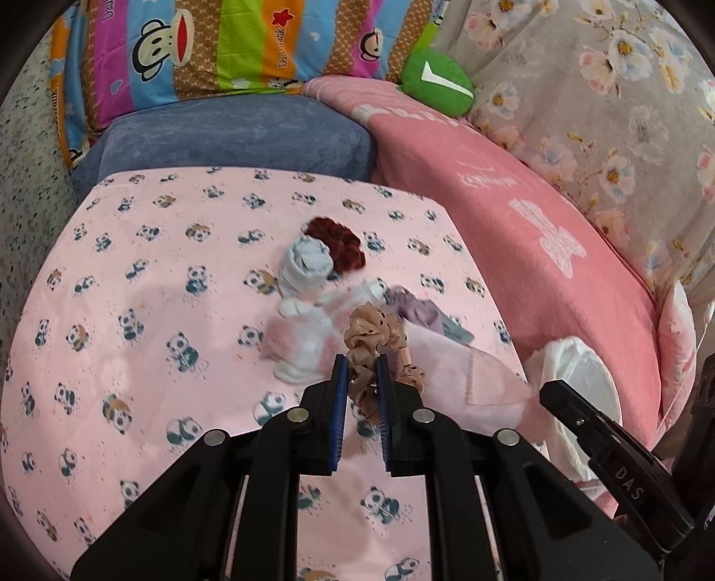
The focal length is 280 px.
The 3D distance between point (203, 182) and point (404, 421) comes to 16.6 inches.
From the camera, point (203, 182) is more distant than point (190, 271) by 3.6 inches.
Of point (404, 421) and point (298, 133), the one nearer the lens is point (404, 421).
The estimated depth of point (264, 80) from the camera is 25.8 inches.
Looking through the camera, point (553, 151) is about 30.7 inches away.
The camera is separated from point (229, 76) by 22.0 inches.
